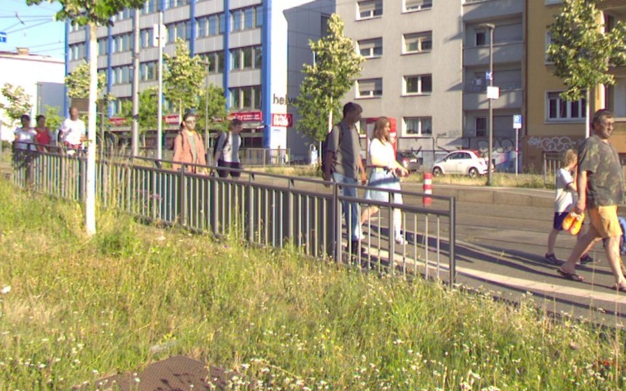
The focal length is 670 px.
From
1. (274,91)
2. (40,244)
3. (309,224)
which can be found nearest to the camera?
(309,224)

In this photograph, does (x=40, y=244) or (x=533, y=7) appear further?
(x=533, y=7)

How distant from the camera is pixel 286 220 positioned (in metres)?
7.46

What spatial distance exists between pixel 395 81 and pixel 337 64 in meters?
21.1

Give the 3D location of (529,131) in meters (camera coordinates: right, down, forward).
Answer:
(12.66, -3.63, 38.40)

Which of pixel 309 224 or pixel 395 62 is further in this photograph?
pixel 395 62

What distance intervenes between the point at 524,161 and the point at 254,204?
110 ft

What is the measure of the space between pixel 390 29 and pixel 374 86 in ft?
13.3

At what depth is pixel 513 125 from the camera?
133 ft

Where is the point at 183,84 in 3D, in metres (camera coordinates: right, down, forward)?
(-6.12, -5.18, 31.98)

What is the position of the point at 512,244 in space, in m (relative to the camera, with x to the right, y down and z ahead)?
(2.89, 0.68, 9.70)

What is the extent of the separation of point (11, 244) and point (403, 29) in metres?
39.3

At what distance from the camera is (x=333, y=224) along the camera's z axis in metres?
7.02

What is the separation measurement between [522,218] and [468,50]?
2978 cm

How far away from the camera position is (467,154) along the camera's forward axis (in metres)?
36.0

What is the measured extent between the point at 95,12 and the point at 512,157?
3461 centimetres

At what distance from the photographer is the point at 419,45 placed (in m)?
43.9

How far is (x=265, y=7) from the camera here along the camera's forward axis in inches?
2120

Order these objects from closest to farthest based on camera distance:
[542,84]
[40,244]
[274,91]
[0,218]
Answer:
[40,244], [0,218], [542,84], [274,91]

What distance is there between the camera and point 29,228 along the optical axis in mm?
8980

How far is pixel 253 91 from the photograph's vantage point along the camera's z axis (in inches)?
2201

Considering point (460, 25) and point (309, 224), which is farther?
point (460, 25)

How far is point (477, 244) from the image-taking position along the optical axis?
9703 mm
